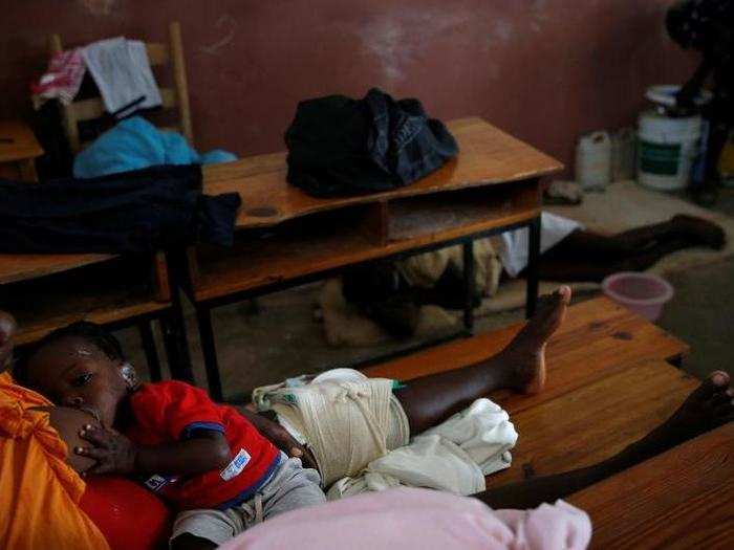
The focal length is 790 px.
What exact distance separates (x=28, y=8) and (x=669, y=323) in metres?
3.12

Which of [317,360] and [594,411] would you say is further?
[317,360]

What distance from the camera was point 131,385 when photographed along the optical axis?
5.60 ft

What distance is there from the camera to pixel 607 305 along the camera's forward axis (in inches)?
104

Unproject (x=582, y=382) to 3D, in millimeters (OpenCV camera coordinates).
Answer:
(615, 308, 2244)

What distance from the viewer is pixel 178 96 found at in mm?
3648

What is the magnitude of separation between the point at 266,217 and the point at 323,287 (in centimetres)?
144

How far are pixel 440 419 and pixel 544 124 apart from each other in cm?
323

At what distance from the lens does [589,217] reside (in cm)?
461

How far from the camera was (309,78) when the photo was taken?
4.11 metres

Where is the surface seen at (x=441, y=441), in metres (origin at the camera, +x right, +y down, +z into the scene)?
(0.19, 0.42, 1.97)

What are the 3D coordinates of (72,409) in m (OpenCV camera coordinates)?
(-0.56, 0.26, 1.50)

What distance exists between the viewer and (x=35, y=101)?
3.41 meters

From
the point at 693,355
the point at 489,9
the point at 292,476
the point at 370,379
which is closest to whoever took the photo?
the point at 292,476

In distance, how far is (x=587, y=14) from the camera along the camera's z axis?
470cm

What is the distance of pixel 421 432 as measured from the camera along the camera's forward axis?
206 centimetres

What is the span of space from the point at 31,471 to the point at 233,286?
1154mm

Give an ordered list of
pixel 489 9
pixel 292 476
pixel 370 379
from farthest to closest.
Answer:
pixel 489 9 → pixel 370 379 → pixel 292 476

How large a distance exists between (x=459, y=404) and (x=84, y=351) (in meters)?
0.98

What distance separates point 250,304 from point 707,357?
2.06 meters

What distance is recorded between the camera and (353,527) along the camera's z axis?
0.80 metres

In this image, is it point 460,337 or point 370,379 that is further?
point 460,337

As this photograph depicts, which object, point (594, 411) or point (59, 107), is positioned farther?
point (59, 107)
